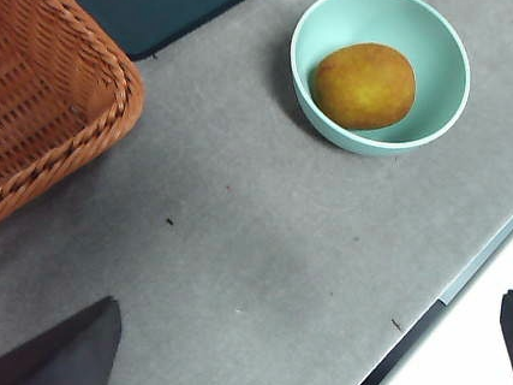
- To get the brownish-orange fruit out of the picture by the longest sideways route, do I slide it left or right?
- Left.
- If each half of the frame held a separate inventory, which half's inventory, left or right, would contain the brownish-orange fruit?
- Right.
